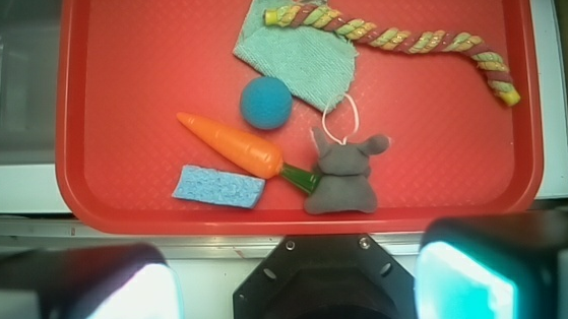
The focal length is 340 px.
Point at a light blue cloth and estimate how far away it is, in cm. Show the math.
Pixel: (296, 54)
Edge pixels: (246, 16), (349, 85)
Apparent size = √((349 - 246)² + (85 - 16)²) = 124 px
Real size ≈ 10.7 cm
Distance = focal length × real size / apparent size = 340 × 10.7 / 124 = 29.3 cm
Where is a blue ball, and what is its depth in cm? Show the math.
Pixel: (266, 103)
Edge pixels: (261, 129), (271, 77)
Apparent size = √((271 - 261)² + (129 - 77)²) = 53 px
Real size ≈ 4.1 cm
Distance = focal length × real size / apparent size = 340 × 4.1 / 53 = 26.3 cm
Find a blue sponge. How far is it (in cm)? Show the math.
Pixel: (218, 187)
Edge pixels: (178, 180), (260, 196)
Apparent size = √((260 - 178)² + (196 - 180)²) = 84 px
Real size ≈ 6.8 cm
Distance = focal length × real size / apparent size = 340 × 6.8 / 84 = 27.5 cm
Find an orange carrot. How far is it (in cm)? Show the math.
Pixel: (230, 144)
Edge pixels: (178, 113), (315, 188)
Apparent size = √((315 - 178)² + (188 - 113)²) = 156 px
Real size ≈ 13.0 cm
Distance = focal length × real size / apparent size = 340 × 13.0 / 156 = 28.3 cm
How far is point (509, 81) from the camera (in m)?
0.277
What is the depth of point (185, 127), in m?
0.283
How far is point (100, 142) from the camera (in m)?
0.281
